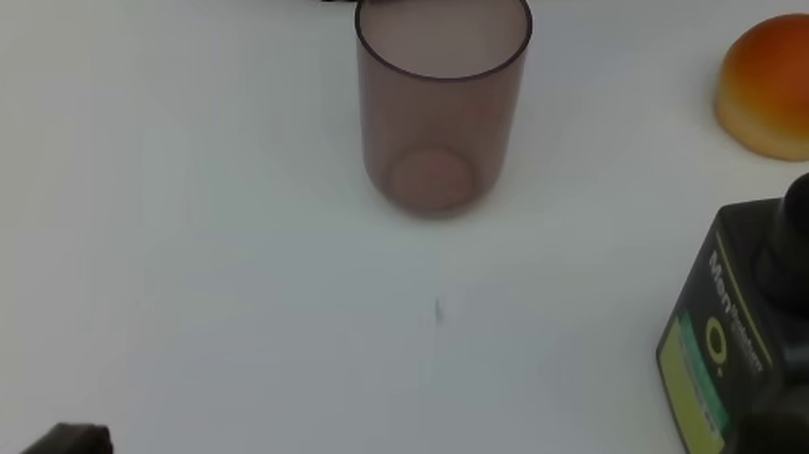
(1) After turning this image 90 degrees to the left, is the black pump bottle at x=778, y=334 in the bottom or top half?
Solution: top
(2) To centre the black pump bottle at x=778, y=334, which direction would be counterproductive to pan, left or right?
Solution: left
